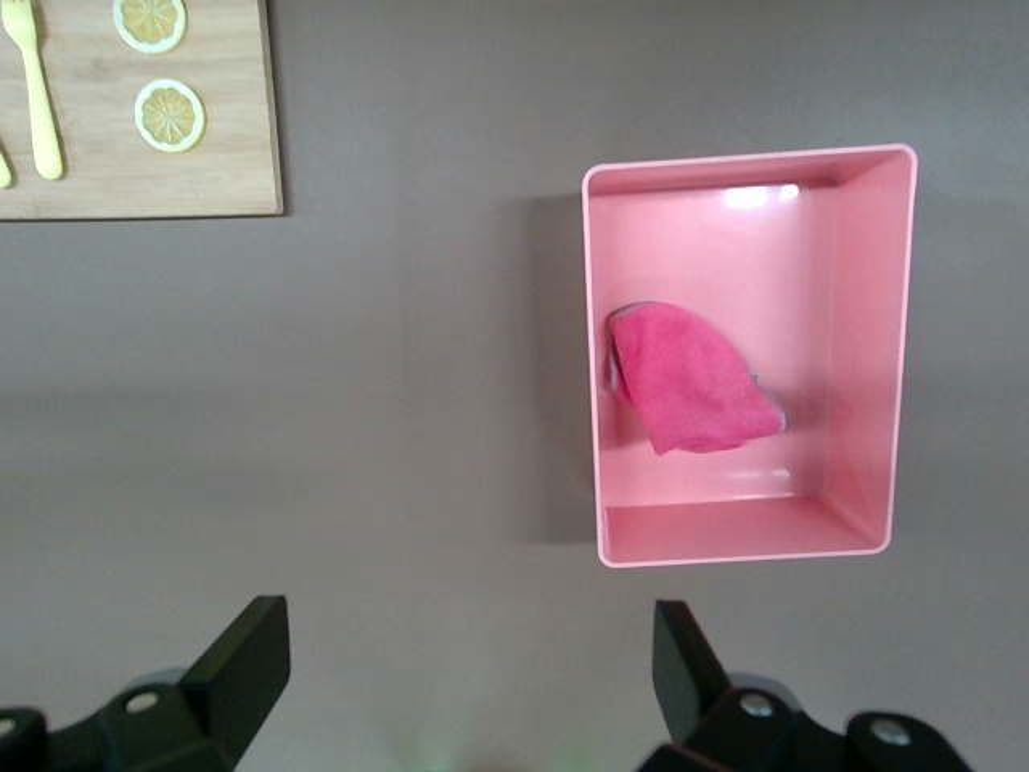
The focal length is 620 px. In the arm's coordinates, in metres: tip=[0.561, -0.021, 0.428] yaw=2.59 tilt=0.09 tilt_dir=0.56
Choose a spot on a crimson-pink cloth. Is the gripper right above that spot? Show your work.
Crimson-pink cloth: pixel (698, 401)
Spot straight below the gripper: (520, 363)
Error right in the image ≈ 0.152 m
Error up in the image ≈ -0.023 m
Image right, in the arm's axes = (cos(yaw), sin(yaw)) = (cos(2.59), sin(2.59)) = (-0.852, 0.524)
Image up, in the arm's axes = (-sin(yaw), cos(yaw)) = (-0.524, -0.852)
Move = error right · image right + error up · image up = 0.152 · (-0.852, 0.524) + (-0.023) · (-0.524, -0.852) = (-0.117, 0.099) m
Goal = tip + move = (0.561, -0.021) + (-0.117, 0.099) = (0.444, 0.078) m
Length of the move = √((-0.117)² + 0.099²) = 0.153 m
Lined up (within 0.02 m)? 0.153 ≥ 0.02, so no
